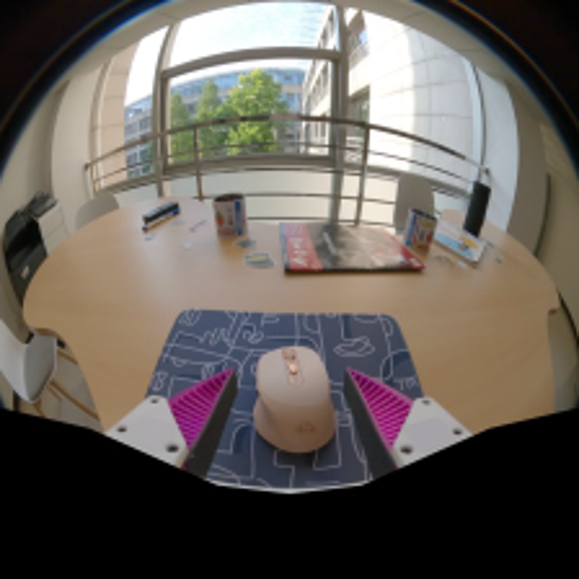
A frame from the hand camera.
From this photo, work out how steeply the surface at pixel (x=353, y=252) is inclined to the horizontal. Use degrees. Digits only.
1
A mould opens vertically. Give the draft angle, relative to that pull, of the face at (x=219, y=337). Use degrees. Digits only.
89
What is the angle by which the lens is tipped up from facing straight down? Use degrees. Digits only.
51
